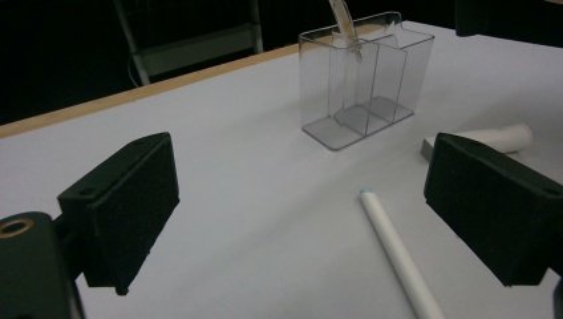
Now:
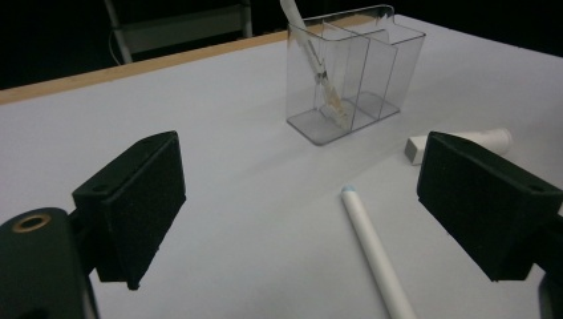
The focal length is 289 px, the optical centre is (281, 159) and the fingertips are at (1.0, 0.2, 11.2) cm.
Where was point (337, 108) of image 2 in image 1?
[351, 114]
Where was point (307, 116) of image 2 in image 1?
[322, 123]
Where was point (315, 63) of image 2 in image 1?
[327, 71]
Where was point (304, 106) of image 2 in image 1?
[319, 114]
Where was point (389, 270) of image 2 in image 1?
[413, 270]
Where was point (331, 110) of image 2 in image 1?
[345, 117]
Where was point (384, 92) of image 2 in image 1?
[396, 96]
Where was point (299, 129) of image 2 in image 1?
[315, 136]
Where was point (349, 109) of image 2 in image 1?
[363, 114]
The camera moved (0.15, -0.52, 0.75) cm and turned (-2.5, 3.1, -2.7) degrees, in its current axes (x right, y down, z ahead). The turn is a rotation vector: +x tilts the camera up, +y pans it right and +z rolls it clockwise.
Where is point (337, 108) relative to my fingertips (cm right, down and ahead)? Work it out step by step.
Same point in image 1: (351, 114)
Lens distortion: small
With the camera's turn undone = (351, 114) rotated by (2.5, -3.1, 2.7) degrees = (337, 105)
Disparity in y = 105 - 108 = -3 px, too small to triangulate
Depth ~ 26.8 cm
Right of the camera = (x - centre x) * depth / focal length = (337 - 281) * 26.8 / 289 = 5.2 cm
Down from the camera = (y - centre y) * depth / focal length = (108 - 159) * 26.8 / 289 = -4.7 cm
From the fingertips = (right, down, depth) - fingertips = (5.2, -4.7, 26.8) - (1.0, 0.2, 11.2) = (4.2, -4.9, 15.6) cm
Between the fingers? no
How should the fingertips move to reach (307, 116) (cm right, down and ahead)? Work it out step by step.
Same point in image 1: (322, 123)
Lens distortion: small
With the camera's turn undone = (322, 123) rotated by (2.5, -3.1, 2.7) degrees = (308, 112)
Disparity in y = 112 - 116 = -4 px, too small to triangulate
Depth ~ 28.4 cm
Right of the camera = (x - centre x) * depth / focal length = (307 - 281) * 28.4 / 289 = 2.6 cm
Down from the camera = (y - centre y) * depth / focal length = (116 - 159) * 28.4 / 289 = -4.2 cm
From the fingertips = (right, down, depth) - fingertips = (2.6, -4.2, 28.4) - (1.0, 0.2, 11.2) = (1.6, -4.4, 17.2) cm
Between the fingers? no
